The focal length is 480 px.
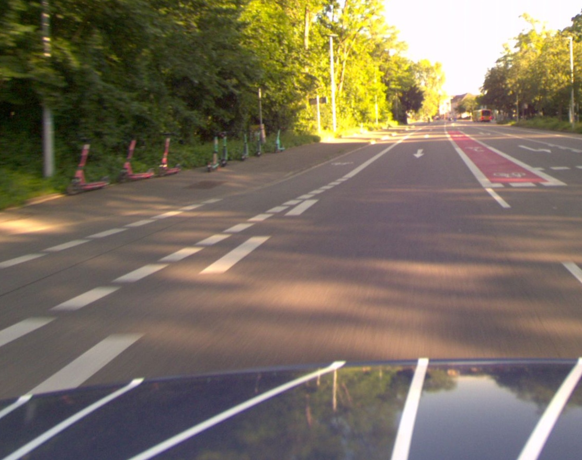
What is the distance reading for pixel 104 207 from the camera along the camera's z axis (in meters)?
11.1

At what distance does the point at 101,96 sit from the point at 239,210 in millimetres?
5687

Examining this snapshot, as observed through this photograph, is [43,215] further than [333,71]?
No

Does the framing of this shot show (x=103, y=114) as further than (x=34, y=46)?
Yes

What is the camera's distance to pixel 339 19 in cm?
4641

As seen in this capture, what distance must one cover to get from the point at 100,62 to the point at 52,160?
2694 mm

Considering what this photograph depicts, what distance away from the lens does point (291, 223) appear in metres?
8.26

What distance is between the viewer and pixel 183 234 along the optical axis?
8277 millimetres

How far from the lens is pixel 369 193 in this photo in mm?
10670

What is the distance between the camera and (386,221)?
7728mm

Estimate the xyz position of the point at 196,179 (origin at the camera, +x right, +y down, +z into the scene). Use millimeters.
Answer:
(-2421, -1479, 14511)

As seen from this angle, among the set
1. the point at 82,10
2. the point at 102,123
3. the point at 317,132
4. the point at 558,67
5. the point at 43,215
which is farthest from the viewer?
the point at 558,67

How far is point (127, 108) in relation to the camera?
13479 mm

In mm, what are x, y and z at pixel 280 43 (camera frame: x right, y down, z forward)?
(-573, -9594, 24529)

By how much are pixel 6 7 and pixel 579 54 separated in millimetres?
38313

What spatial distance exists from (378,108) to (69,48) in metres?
54.0

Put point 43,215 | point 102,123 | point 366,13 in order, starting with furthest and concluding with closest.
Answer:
point 366,13 → point 102,123 → point 43,215

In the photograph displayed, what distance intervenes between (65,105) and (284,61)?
15507 millimetres

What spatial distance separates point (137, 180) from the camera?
44.2 feet

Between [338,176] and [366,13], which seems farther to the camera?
[366,13]

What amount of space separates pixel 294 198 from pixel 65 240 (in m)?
4.06

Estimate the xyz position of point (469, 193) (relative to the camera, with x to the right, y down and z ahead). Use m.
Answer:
(3.73, -0.67, 9.51)

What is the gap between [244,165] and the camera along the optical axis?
18376mm
